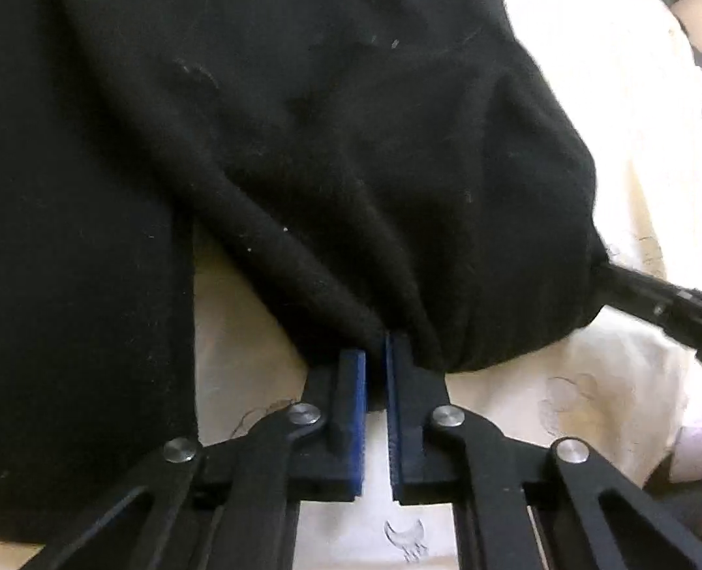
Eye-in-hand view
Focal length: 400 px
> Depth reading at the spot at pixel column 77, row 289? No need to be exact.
96mm
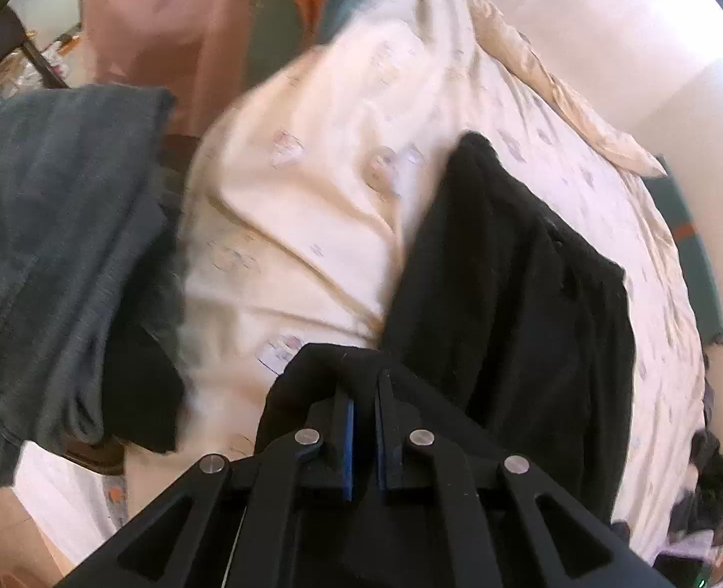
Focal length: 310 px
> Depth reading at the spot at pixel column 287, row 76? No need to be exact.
225mm
